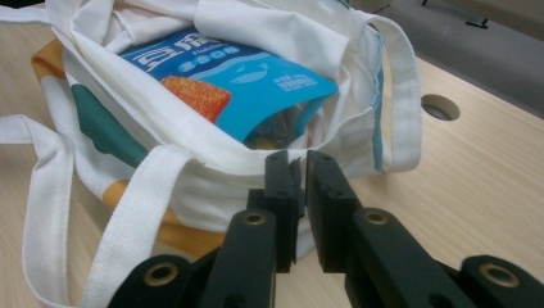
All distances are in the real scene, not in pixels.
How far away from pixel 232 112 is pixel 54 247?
5.88 inches

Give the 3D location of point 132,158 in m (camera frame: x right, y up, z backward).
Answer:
(-0.086, -0.003, -0.172)

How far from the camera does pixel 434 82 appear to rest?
38.0 centimetres

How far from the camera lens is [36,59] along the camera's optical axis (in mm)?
248

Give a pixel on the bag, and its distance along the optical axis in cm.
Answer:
(212,186), 15.9 cm

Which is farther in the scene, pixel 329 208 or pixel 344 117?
pixel 344 117

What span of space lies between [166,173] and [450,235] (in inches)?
9.63

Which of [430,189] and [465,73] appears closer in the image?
[430,189]

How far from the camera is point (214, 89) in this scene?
20.4 centimetres

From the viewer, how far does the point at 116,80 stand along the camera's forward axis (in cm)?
19.9

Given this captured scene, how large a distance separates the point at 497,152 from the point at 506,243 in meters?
0.113

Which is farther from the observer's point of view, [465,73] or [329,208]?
[465,73]

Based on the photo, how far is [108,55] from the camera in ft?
0.697

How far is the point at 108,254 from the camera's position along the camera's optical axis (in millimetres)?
122

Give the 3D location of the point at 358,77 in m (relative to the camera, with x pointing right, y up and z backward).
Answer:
(0.074, 0.064, -0.235)

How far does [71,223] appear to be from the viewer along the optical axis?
9.05 inches

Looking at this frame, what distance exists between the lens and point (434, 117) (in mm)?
343

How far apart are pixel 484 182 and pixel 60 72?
1.384 ft
